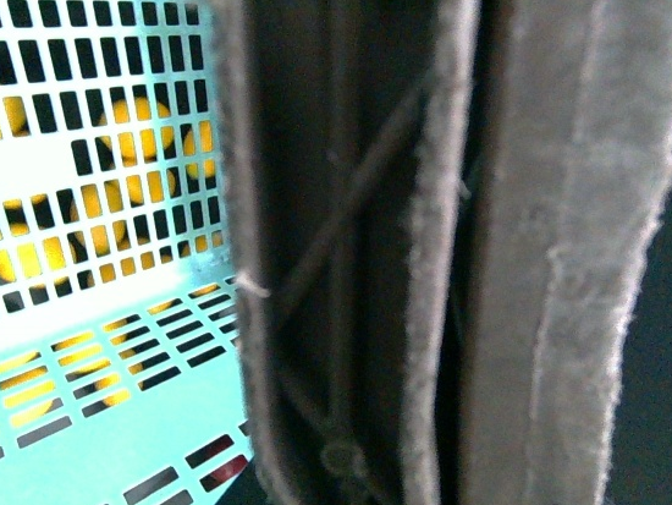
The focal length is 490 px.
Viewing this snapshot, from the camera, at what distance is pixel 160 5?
0.915 ft

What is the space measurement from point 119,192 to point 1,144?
0.216 ft

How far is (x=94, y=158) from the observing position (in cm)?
28.5

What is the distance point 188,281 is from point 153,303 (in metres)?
0.03

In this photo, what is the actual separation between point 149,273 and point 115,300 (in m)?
0.03

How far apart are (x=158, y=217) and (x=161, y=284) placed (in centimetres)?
4.7

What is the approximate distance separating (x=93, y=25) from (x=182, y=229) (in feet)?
0.44

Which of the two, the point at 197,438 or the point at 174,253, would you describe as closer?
the point at 197,438

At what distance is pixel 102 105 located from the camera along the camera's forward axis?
0.28 m

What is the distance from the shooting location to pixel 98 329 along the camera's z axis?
1.019ft

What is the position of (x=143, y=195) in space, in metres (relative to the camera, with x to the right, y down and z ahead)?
(-0.123, -0.037, 0.310)

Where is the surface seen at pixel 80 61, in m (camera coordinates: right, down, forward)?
(-0.141, -0.105, 0.265)

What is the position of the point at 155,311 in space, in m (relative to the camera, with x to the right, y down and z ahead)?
(-0.123, 0.040, 0.332)

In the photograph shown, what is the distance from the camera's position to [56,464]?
21.9 cm

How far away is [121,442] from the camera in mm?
231

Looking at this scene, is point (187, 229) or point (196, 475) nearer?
point (196, 475)

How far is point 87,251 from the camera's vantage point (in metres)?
0.30

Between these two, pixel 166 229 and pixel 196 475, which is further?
pixel 166 229

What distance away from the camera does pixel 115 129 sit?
28.7cm

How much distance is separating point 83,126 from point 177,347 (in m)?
0.14

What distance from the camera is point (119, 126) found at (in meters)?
0.29
